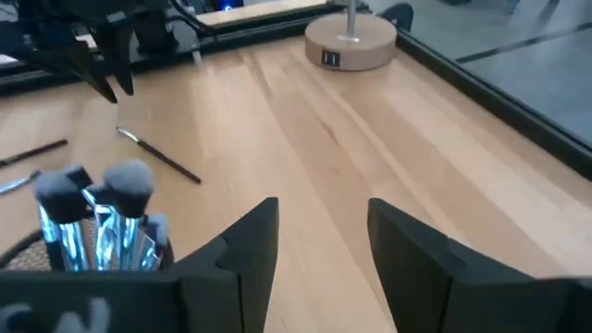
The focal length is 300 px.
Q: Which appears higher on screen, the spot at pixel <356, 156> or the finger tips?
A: The spot at pixel <356, 156>.
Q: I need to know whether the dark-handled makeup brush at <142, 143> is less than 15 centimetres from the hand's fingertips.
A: No.
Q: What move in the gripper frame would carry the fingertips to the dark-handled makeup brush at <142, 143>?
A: Left: 18.8 centimetres, down: 3.7 centimetres and forward: 23.3 centimetres.
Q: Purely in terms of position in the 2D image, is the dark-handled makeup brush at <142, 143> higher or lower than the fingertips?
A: Higher.
